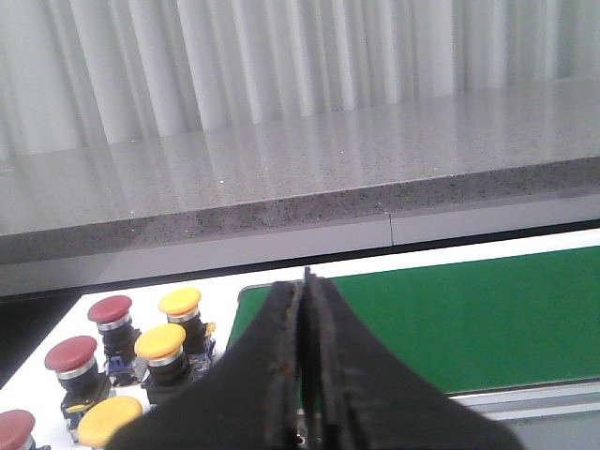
I want a half-size crop that excludes the red button @ 111,310. Which half do I discard, left or right?
Options: left | right
left
For someone standing in front of the camera and facing it, is the yellow button @ 160,340 to their left or right?
Options: left | right
right
